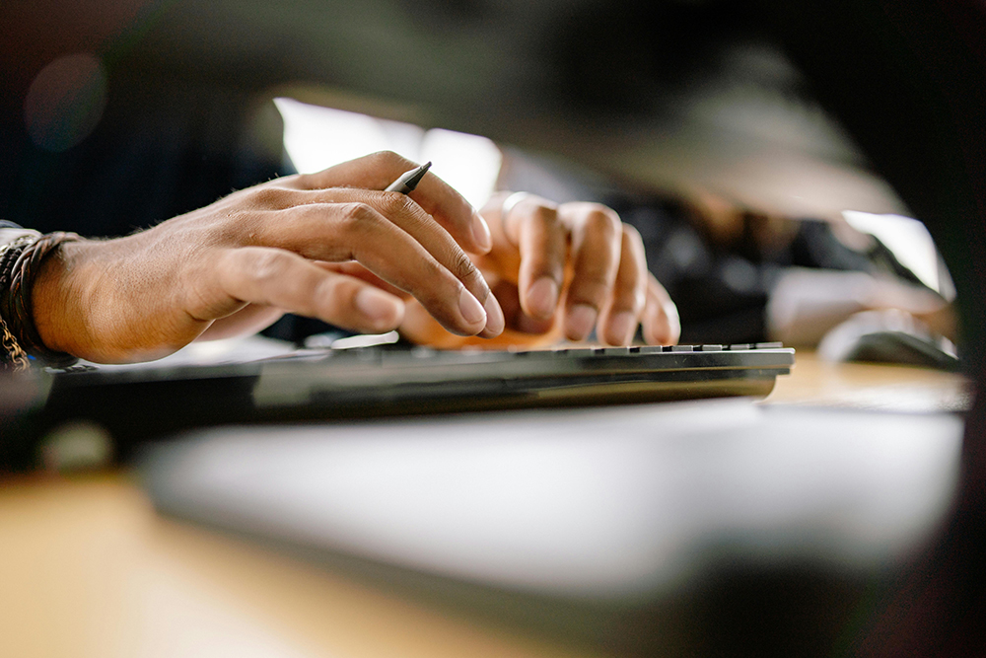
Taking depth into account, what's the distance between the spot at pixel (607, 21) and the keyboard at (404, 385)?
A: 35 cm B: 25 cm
B: 25 cm
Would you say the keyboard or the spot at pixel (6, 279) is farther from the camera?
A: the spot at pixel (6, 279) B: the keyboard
A: the spot at pixel (6, 279)
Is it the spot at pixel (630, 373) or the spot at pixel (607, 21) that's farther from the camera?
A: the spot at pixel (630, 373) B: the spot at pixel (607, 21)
B: the spot at pixel (607, 21)
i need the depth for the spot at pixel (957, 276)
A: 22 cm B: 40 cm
A: 22 cm
